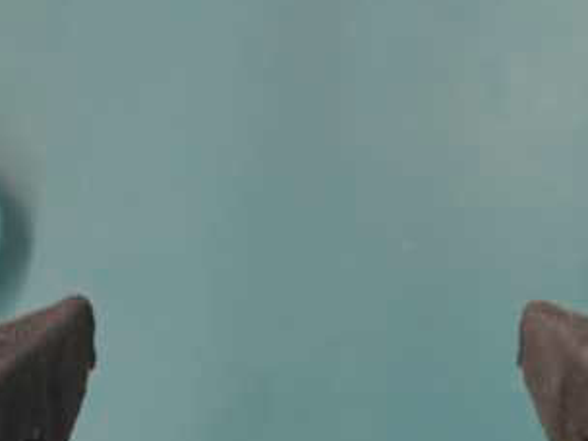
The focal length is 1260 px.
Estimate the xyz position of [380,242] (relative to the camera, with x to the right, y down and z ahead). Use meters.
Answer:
(0.023, 0.006, 0.332)

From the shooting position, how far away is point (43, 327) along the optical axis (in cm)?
13.4

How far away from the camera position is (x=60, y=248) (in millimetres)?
326

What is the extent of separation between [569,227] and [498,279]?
0.082ft

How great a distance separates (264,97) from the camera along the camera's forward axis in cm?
34.3

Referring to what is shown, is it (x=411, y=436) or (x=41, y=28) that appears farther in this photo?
(x=41, y=28)

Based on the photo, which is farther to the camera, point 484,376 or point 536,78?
point 536,78

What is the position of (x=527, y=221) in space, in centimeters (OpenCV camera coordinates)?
(6.2, 0.0, 33.6)

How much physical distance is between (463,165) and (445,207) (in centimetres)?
1.3

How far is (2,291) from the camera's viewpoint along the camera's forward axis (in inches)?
12.65

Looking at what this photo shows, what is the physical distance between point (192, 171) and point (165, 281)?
0.102ft

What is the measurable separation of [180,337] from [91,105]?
68 mm

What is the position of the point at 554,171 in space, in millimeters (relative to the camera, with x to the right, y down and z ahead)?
(70, -13, 341)

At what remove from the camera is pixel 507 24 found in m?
0.355

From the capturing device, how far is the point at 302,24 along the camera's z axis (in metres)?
0.351

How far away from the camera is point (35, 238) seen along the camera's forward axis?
326mm

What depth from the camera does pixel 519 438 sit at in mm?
317

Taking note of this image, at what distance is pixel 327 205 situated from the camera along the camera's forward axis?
0.334 meters

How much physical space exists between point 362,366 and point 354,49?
0.089 metres

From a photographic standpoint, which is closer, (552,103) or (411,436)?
(411,436)

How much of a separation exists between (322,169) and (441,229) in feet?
0.117
